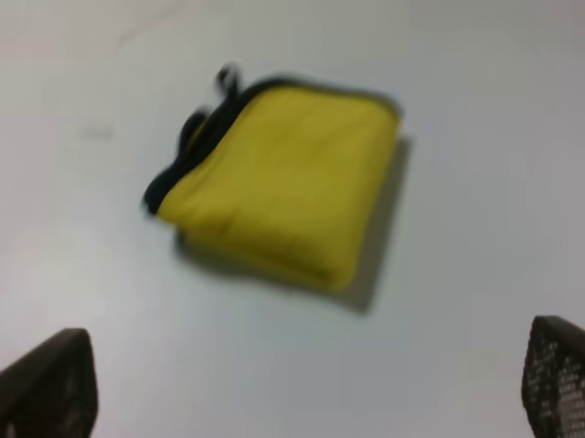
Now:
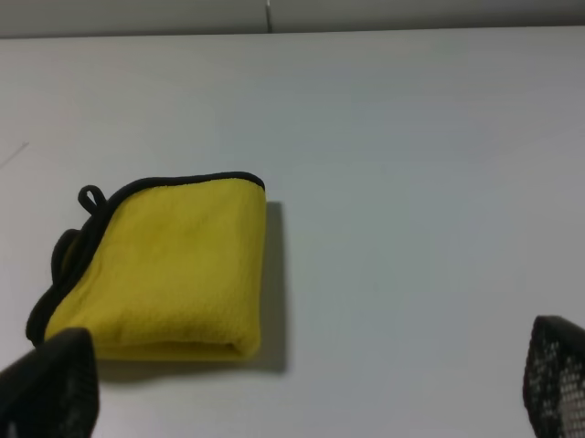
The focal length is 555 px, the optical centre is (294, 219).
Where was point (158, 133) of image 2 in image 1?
[306, 32]
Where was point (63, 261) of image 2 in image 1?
[190, 139]
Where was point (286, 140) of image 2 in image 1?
[436, 74]
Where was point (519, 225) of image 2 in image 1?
out of view
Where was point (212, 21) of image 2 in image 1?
out of view
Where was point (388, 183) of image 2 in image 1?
[534, 153]
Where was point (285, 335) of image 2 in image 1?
[378, 277]
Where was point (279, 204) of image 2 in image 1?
[409, 143]
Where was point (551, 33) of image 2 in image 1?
out of view
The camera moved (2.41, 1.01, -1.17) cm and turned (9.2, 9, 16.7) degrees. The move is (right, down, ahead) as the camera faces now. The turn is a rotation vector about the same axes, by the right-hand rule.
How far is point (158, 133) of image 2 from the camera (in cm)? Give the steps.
In image 1: (306, 32)
Lens distortion: small
Without the rotation = (306, 32) rotated by (-9.2, -9, -16.7) degrees = (180, 141)
Shift in x = 180 - 158 = 22 px
Pixels from centre = 180 - 294 = -114 px
Depth = (focal length · move right - pixels from centre · move ahead) / shift = (555 · 2.41 - (-114) · (-1.17)) / 22 = (1337.55 - 133.38) / 22 = 1204.17 / 22 = 54.7 cm
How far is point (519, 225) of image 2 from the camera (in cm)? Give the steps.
In image 1: out of view, so can't triangulate
Estimated depth ≈ 45.8 cm
